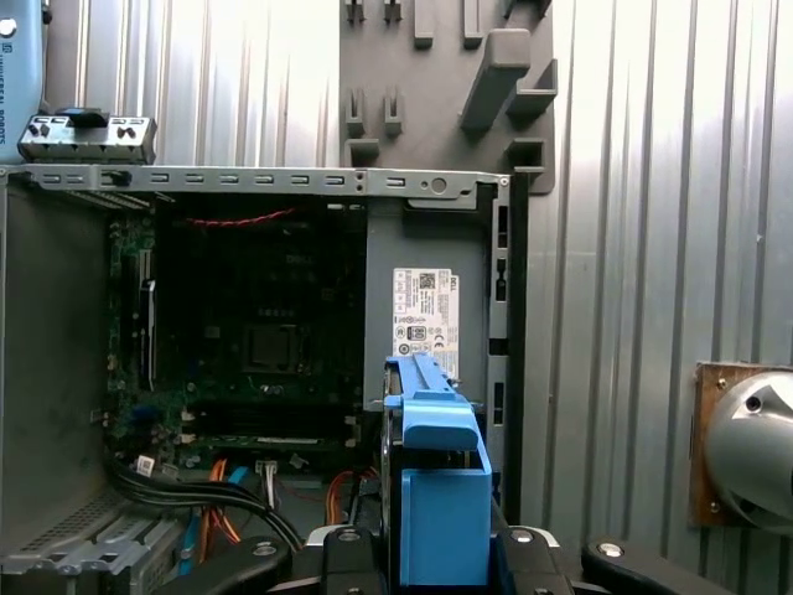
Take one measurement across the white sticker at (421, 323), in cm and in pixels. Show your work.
True size ≈ 4.3 cm
Opposite edges: (393, 323), (459, 324)
Apparent size = √((459 - 393)² + (324 - 323)²) = 66 px
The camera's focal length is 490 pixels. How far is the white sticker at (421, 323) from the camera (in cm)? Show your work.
Depth = focal length · true size / apparent size = 490 · 4.3 / 66 = 31.9 cm
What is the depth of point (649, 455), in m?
0.479
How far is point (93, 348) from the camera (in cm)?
44.4
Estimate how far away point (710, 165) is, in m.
0.480
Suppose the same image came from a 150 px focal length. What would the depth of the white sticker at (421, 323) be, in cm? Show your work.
Depth = focal length · true size / apparent size = 150 · 4.3 / 66 = 9.8 cm
